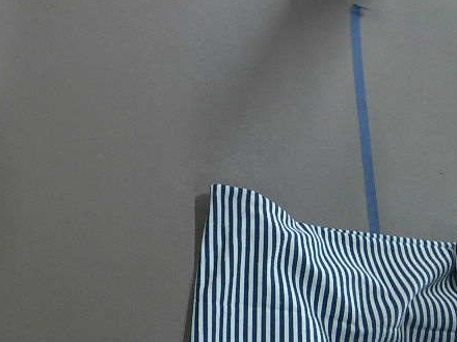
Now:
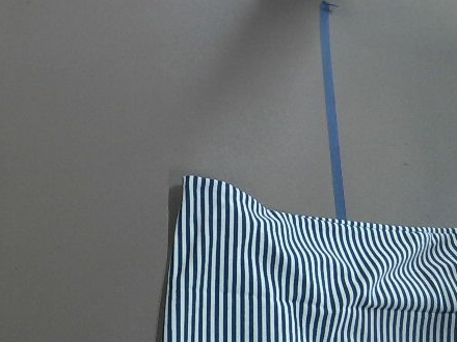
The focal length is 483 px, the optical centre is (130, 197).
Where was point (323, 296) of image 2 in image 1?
[355, 313]
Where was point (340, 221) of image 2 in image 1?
[371, 235]
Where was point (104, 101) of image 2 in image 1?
[129, 106]
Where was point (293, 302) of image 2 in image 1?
[324, 318]
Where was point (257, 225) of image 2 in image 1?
[286, 237]
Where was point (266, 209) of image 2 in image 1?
[295, 222]
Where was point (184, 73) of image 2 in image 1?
[211, 78]
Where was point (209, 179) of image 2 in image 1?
[237, 188]
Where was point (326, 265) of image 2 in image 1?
[358, 281]
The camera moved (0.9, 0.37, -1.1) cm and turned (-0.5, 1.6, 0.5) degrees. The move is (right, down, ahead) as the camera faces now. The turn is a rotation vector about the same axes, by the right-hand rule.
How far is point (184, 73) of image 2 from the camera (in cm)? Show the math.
In image 1: (211, 78)
Lens distortion: small
With the camera's turn undone = (211, 78) rotated by (0.5, -1.6, -0.5) degrees = (196, 73)
Shift in x = 196 − 184 = 12 px
Pixels from centre = 196 − 130 = 66 px
Depth = (focal length × move right − pixels from centre × move ahead) / shift = (483 × 0.9 − 66 × (-1.1)) / 12 = (434.7 − (-72.6)) / 12 = 507.3 / 12 = 42.3 cm
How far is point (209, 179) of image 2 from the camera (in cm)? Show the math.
In image 1: (237, 188)
Lens distortion: small
With the camera's turn undone = (237, 188) rotated by (0.5, -1.6, -0.5) degrees = (223, 183)
Shift in x = 223 − 209 = 14 px
Pixels from centre = 223 − 130 = 93 px
Depth = (focal length × move right − pixels from centre × move ahead) / shift = (483 × 0.9 − 93 × (-1.1)) / 14 = (434.7 − (-102.3)) / 14 = 537 / 14 = 38.4 cm
